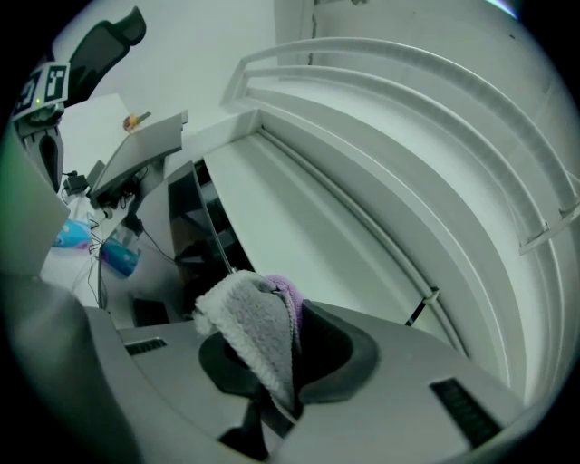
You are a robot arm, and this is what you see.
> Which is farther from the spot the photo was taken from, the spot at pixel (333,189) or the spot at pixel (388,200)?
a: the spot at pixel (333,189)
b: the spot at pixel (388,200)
a: the spot at pixel (333,189)
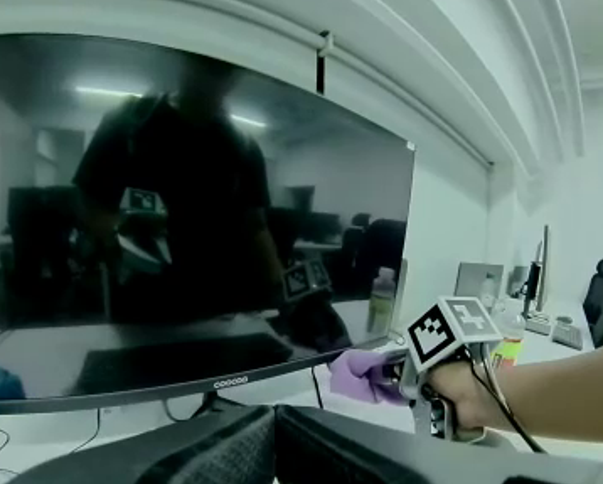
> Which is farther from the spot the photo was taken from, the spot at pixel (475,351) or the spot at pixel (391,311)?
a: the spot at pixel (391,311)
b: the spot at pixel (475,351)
a: the spot at pixel (391,311)
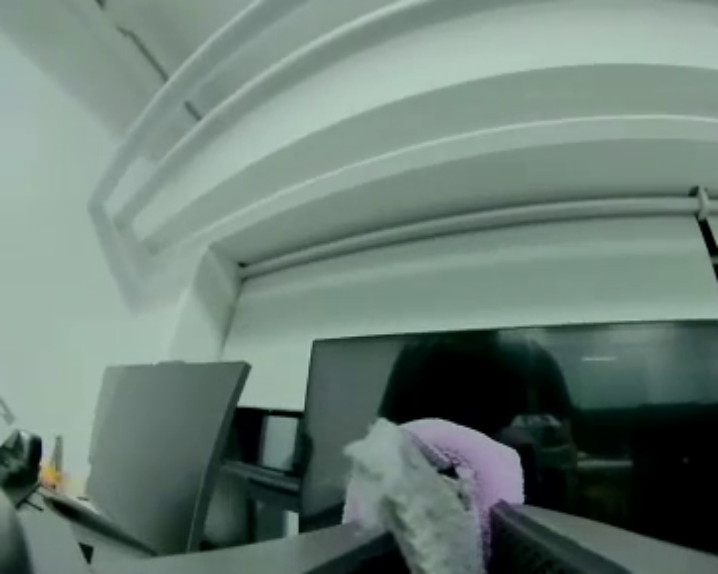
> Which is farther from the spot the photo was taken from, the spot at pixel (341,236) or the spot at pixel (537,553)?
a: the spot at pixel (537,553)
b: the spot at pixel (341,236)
b: the spot at pixel (341,236)
